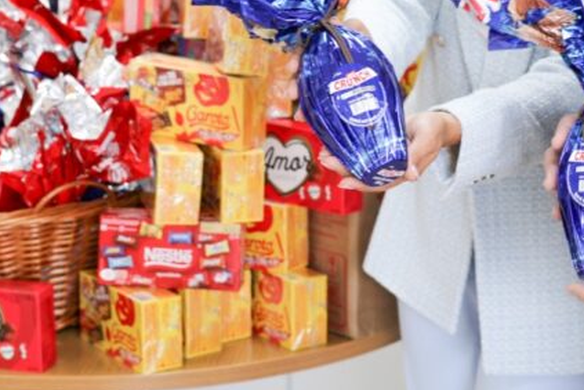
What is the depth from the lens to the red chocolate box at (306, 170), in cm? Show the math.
Edges: (265, 194), (362, 194)
Physical size across the view ≈ 14.4 cm
Size in the image = 362 - 265 = 97 px
Focal length ≈ 1370 px
Distance from the camera = focal length × physical size / size in the image = 1370 × 14.4 / 97 = 203.4 cm
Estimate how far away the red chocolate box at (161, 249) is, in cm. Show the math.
Edges: (97, 245), (245, 256)
Physical size across the view ≈ 21.5 cm
Size in the image = √((245 - 97)² + (256 - 245)²) = 148 px
Distance from the camera = focal length × physical size / size in the image = 1370 × 21.5 / 148 = 199.0 cm
